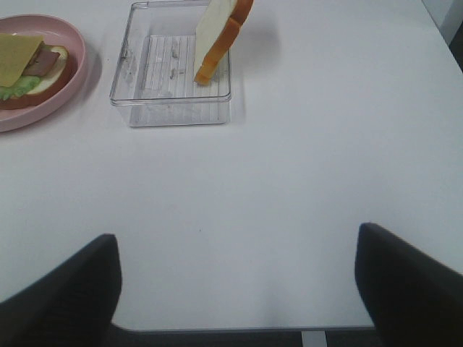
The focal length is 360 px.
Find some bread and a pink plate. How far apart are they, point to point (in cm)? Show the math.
Bread: pixel (56, 79), depth ≈ 44.8 cm
Pink plate: pixel (58, 32), depth ≈ 51.2 cm
Gap across the image ≈ 8.4 cm
Depth gap = 51.2 − 44.8 = 6.4 cm
Distance = √(gap across the image² + depth gap²) = √(8.4² + 6.4²) = 10.6 cm
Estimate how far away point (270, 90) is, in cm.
46.2
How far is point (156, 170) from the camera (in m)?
0.397
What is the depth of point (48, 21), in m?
0.510
